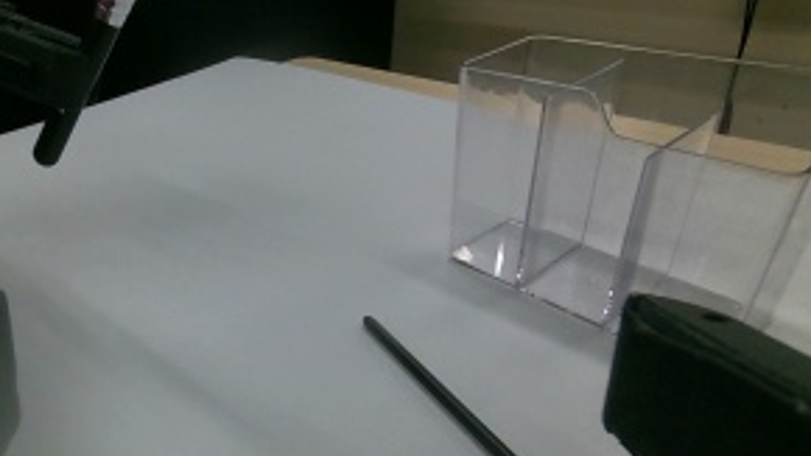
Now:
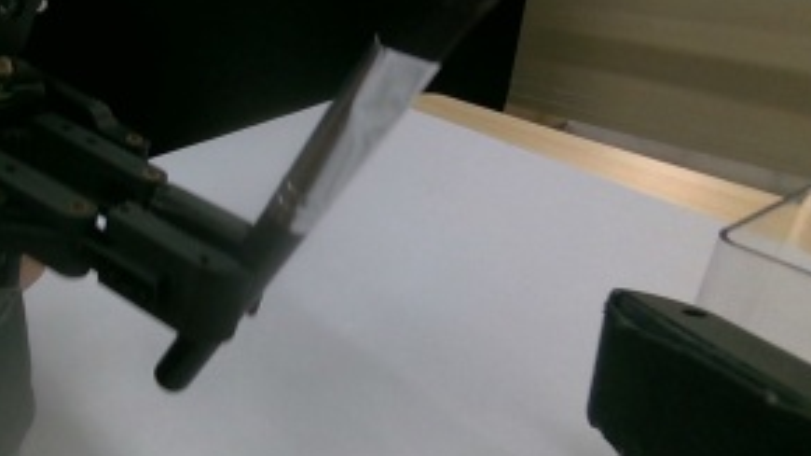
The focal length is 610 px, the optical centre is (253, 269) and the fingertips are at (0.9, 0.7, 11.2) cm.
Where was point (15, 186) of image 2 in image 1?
out of view
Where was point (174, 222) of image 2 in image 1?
[38, 36]
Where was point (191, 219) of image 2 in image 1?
[49, 37]
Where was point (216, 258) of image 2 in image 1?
[66, 49]
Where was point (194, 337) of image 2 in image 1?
[58, 108]
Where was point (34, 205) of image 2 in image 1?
out of view
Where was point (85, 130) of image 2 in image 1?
out of view
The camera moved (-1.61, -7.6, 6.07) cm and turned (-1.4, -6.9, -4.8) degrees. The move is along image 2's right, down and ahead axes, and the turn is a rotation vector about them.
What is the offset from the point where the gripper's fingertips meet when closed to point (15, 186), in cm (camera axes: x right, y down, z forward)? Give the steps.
Match in image 1: out of view, so can't triangulate
Depth: about 14.8 cm
Right of the camera = (x - centre x) * depth / focal length = (15 - 253) * 14.8 / 610 = -5.8 cm
Down from the camera = (y - centre y) * depth / focal length = (186 - 269) * 14.8 / 610 = -2.0 cm
Offset = (right, down, depth) - fingertips = (-5.8, -2.0, 14.8) - (0.9, 0.7, 11.2) = (-6.7, -2.7, 3.6) cm
Between the fingers? no
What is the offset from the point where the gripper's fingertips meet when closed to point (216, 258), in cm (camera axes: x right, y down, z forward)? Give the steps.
Match in image 1: (66, 49)
Lens distortion: small
With the camera's turn undone = (66, 49) rotated by (1.4, 6.9, 4.8) degrees = (162, 27)
Parallax in y = 27 - 258 = -231 px
Pixels from centre = 27 - 269 = -242 px
Depth = (focal length * move down - pixels from centre * move ahead) / parallax = (610 * (-7.6) - (-242) * 6.07) / (-231) = (-4636 - (-1468.94)) / (-231) = -3167.06 / (-231) = 13.7 cm
Right of the camera = (x - centre x) * depth / focal length = (216 - 253) * 13.7 / 610 = -0.8 cm
Down from the camera = (y - centre y) * depth / focal length = (258 - 269) * 13.7 / 610 = -0.2 cm
Offset = (right, down, depth) - fingertips = (-0.8, -0.2, 13.7) - (0.9, 0.7, 11.2) = (-1.7, -0.9, 2.5) cm
Between the fingers? no
